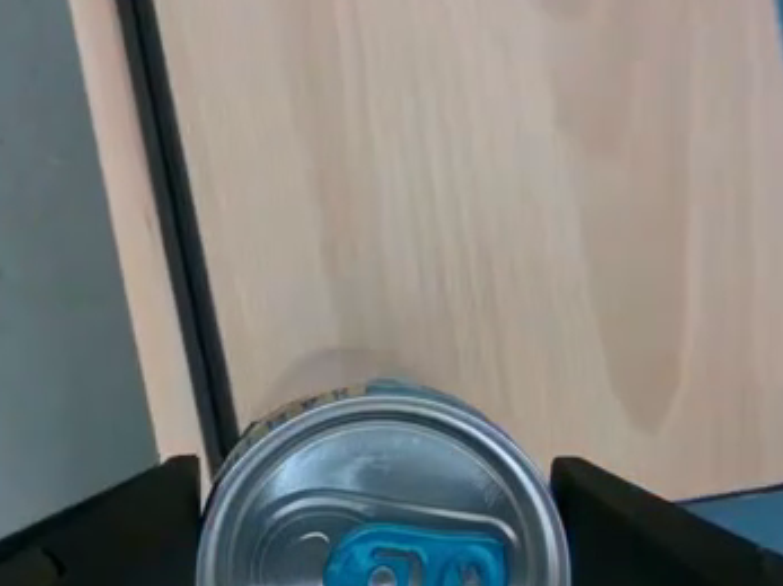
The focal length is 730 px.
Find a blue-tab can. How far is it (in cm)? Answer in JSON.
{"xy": [382, 584], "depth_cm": 9.8}
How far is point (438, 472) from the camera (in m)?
0.102
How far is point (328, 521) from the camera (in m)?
0.101
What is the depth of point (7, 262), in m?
0.998
